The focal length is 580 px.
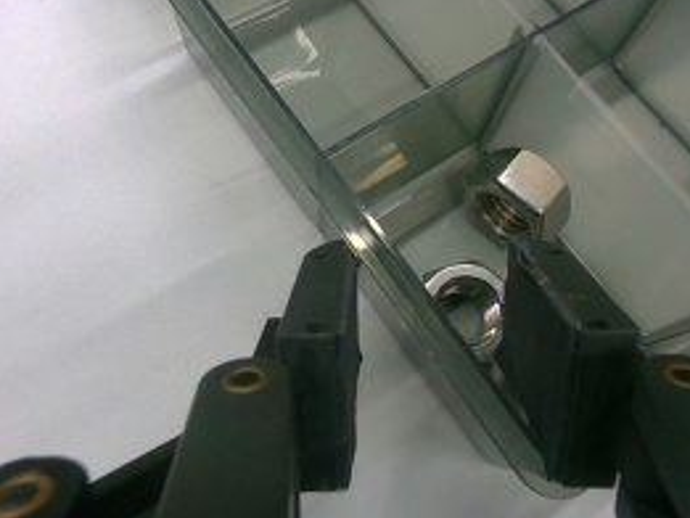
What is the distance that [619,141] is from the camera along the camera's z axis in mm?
101

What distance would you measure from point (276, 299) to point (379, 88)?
0.061 meters

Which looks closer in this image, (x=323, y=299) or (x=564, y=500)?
(x=323, y=299)

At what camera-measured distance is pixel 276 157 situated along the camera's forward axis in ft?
0.439

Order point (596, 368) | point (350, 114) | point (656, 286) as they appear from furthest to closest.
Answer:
point (350, 114) > point (656, 286) > point (596, 368)

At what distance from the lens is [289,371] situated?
0.224 ft

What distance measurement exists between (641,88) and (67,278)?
150 millimetres

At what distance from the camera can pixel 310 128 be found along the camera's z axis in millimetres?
142

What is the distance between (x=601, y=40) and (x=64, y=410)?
0.147 meters

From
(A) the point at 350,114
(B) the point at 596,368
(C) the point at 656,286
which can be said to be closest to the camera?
(B) the point at 596,368

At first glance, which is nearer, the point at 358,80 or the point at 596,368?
the point at 596,368

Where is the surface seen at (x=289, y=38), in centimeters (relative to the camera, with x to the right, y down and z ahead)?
(-1.4, -5.8, 15.0)

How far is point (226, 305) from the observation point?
0.423 ft

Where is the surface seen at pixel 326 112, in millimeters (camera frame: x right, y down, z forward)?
(-4, -37, 144)

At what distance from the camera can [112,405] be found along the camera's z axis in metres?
0.122

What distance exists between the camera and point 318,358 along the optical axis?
69 millimetres

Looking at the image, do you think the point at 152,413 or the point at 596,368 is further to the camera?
the point at 152,413

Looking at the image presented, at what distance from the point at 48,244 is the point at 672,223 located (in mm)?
129

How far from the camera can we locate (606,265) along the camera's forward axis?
12.5 cm

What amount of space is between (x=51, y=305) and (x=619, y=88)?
151mm

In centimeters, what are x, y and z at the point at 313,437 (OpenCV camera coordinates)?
(-0.4, 2.2, 7.2)

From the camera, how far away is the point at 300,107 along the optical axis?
0.144 metres

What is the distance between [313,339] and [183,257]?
0.236 feet
